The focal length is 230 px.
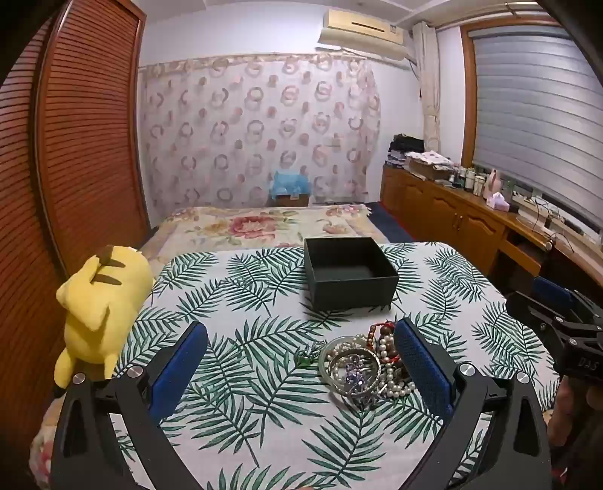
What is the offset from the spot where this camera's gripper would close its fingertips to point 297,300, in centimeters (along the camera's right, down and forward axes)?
(-0.6, 3.4, 23.0)

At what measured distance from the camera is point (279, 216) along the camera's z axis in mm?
1408

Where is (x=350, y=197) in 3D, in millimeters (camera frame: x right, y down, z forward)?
(506, -612, 2304)

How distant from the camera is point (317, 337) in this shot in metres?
0.297

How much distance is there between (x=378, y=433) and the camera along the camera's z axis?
177mm

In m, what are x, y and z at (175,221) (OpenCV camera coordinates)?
(-0.763, -0.214, 1.254)

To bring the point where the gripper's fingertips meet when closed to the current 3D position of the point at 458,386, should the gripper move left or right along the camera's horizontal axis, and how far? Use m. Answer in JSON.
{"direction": "right", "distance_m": 0.055}

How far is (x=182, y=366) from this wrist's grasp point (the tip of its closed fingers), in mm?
72

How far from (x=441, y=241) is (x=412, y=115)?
4.837 feet

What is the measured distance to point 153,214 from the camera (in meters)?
2.027

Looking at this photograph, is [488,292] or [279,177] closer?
[488,292]

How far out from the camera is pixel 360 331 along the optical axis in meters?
0.305

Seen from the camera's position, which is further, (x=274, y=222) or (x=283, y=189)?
(x=283, y=189)

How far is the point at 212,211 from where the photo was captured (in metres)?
1.422

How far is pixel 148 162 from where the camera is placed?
1758mm

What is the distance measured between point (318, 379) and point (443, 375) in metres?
0.206

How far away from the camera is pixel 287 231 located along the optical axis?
126.1 centimetres

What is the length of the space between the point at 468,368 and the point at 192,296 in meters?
0.386

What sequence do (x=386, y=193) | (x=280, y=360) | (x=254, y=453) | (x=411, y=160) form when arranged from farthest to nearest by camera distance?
1. (x=386, y=193)
2. (x=411, y=160)
3. (x=280, y=360)
4. (x=254, y=453)

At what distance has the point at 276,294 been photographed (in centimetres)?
36.9

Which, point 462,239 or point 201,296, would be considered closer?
point 201,296

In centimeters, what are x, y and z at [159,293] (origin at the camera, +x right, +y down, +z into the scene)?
(-25.3, 6.6, 35.5)

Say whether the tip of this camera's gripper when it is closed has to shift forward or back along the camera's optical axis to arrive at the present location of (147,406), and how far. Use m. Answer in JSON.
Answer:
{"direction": "back", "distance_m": 0.081}

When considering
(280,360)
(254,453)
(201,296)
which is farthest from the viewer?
(201,296)

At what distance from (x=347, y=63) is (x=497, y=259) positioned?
2105 millimetres

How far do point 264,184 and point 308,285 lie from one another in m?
1.951

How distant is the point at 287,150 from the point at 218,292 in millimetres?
1976
